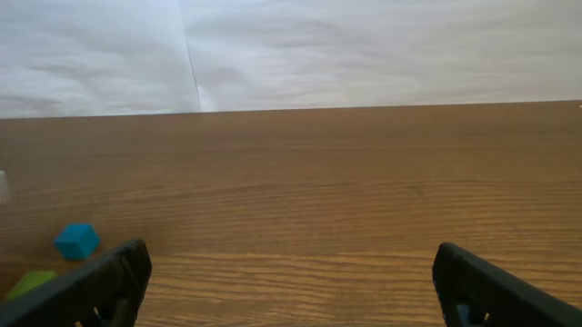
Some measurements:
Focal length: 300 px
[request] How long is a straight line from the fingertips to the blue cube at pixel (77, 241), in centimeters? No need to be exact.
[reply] 31
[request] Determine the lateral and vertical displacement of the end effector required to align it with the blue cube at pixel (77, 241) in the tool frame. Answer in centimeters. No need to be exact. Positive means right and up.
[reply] [-23, -14]
